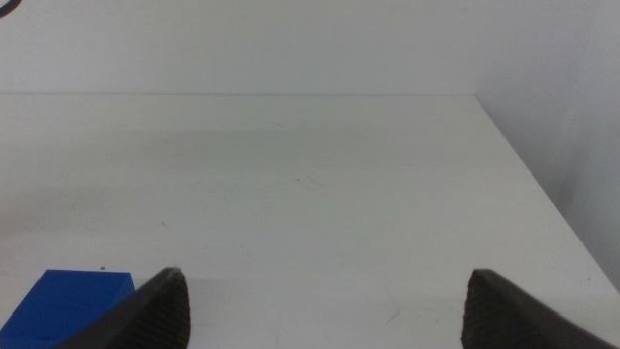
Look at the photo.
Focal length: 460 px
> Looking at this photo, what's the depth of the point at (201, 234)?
about 0.371 metres
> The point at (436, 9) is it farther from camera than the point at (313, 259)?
yes
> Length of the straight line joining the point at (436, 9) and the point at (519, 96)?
about 0.169 metres
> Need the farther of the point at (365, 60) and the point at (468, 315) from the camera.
the point at (365, 60)
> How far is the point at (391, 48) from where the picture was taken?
about 0.597 metres
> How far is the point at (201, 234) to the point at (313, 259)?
about 0.096 metres
